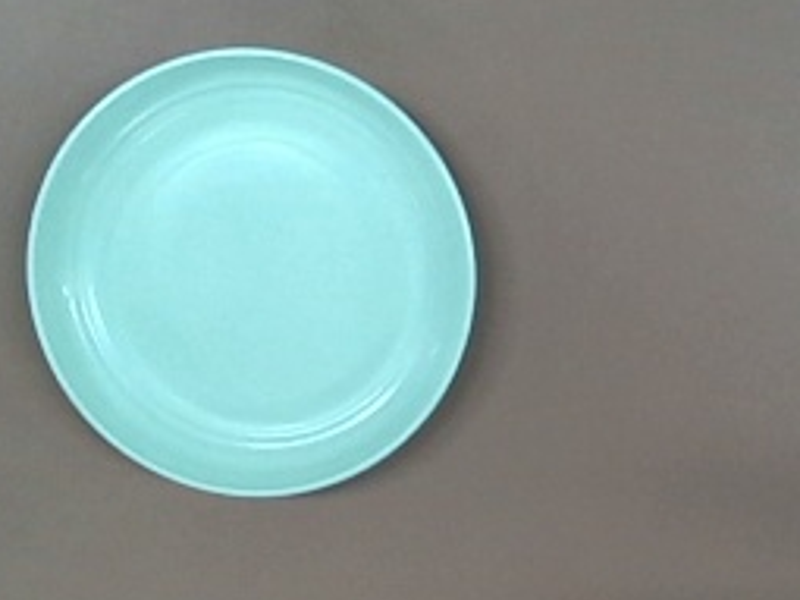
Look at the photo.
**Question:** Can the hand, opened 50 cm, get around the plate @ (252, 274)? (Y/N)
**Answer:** Y

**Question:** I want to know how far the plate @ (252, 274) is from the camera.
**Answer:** 55.8 cm

